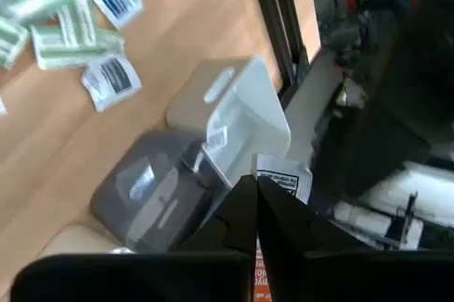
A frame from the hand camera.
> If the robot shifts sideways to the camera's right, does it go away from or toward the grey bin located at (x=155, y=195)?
away from
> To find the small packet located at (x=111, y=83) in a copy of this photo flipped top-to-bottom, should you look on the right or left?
left
